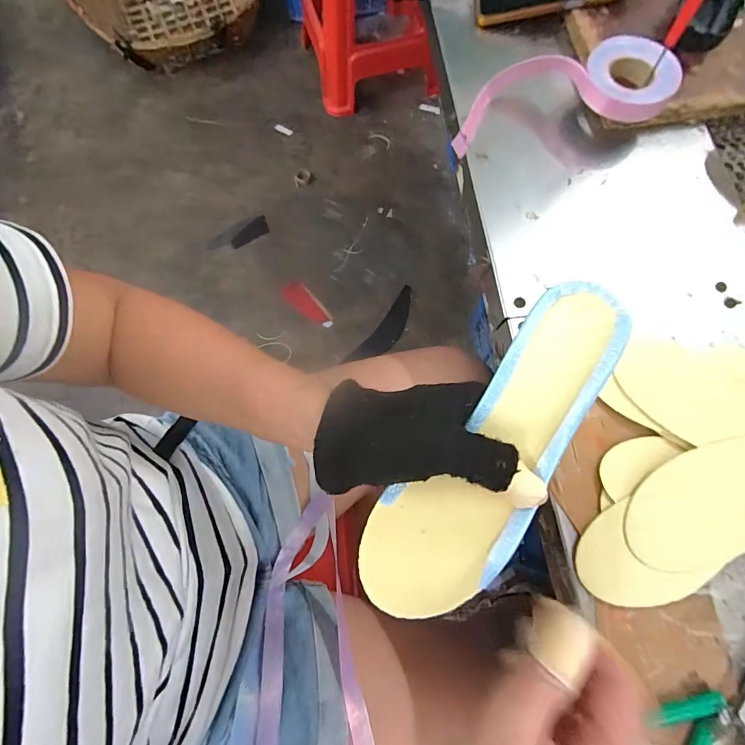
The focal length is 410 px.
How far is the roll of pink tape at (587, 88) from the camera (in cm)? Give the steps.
Endpoints: (465, 118), (682, 74)
Real size ≈ 20.6 cm
Size in pixels = √((682 − 465)² + (118 − 74)²) = 221 px
Distance = focal length × real size ÷ size in pixels = 410 × 20.6 ÷ 221 = 38.2 cm
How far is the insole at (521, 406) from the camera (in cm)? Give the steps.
Endpoints: (623, 308), (379, 610)
Real size ≈ 19.9 cm
Size in pixels = √((623 − 379)² + (610 − 308)²) = 388 px
Distance = focal length × real size ÷ size in pixels = 410 × 19.9 ÷ 388 = 21.0 cm
